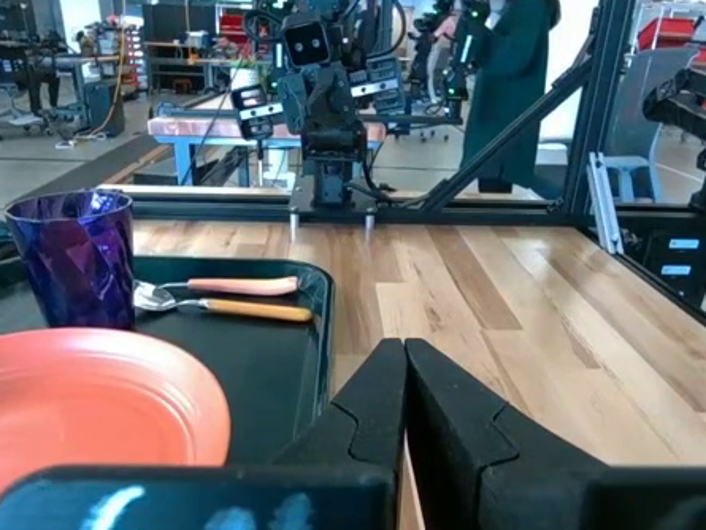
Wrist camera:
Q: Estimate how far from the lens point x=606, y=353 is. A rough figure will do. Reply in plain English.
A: Looks like 44 cm.
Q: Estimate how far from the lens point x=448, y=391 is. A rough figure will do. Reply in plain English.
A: Looks like 8 cm.
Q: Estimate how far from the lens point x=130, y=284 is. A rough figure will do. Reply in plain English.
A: Looks like 42 cm.
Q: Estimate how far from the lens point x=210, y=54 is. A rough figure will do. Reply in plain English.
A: Looks like 454 cm.
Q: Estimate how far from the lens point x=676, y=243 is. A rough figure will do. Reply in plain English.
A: Looks like 76 cm.
